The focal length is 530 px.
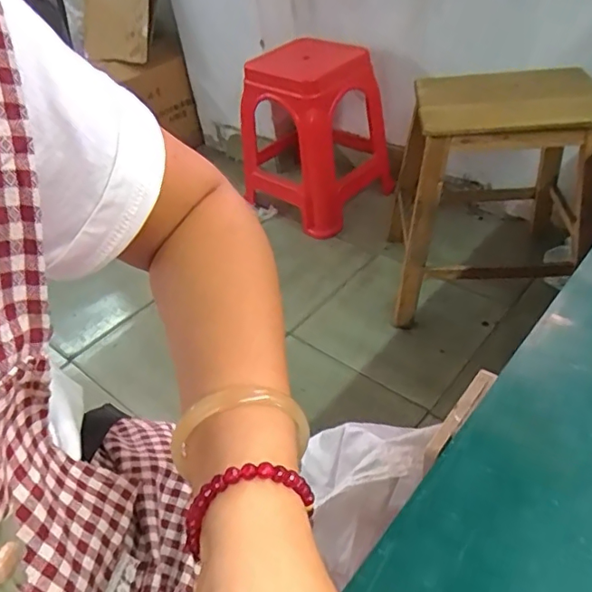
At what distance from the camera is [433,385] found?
1.193m

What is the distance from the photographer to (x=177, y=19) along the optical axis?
1787 mm

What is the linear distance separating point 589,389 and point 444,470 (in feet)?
0.338

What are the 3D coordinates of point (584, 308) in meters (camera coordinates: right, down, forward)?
(0.192, 0.008, 0.354)

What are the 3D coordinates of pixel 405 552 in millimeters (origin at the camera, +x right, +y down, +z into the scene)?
(52, 121, 251)

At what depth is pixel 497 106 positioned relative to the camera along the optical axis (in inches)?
43.40

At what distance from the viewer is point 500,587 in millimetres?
239

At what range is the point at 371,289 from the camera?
144.4cm

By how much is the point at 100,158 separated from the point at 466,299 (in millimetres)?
1286

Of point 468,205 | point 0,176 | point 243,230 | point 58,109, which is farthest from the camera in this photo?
point 468,205

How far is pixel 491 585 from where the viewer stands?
239 mm

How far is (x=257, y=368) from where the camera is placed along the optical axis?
0.241 m

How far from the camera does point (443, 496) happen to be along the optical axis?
27.1 cm

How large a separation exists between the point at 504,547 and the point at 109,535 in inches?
7.65

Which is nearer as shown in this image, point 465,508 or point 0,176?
point 0,176

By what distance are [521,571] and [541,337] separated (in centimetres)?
14.6

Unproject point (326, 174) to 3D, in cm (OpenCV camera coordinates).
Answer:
(8.8, -35.5, 155.3)

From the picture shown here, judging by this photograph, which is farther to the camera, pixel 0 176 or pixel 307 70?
pixel 307 70

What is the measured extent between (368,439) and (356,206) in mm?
1246

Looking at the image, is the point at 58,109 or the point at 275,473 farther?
the point at 58,109

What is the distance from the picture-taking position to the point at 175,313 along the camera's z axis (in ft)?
0.994

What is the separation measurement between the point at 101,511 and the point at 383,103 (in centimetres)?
156.1

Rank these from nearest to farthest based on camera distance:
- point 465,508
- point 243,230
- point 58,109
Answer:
point 58,109 → point 465,508 → point 243,230
